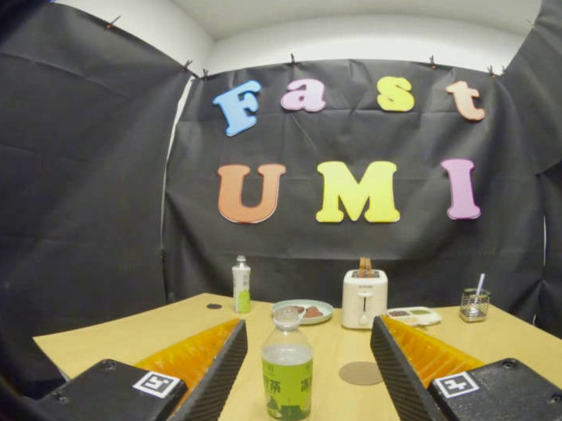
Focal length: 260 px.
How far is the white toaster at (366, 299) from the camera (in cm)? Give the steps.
True size: about 11.6 cm
Endpoints: (342, 299), (387, 299)
Size in the image = 387 - 342 = 45 px
Depth = focal length * true size / size in the image = 260 * 11.6 / 45 = 67.0 cm
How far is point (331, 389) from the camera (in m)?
0.321
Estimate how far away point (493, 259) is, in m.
0.859
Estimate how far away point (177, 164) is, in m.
1.024
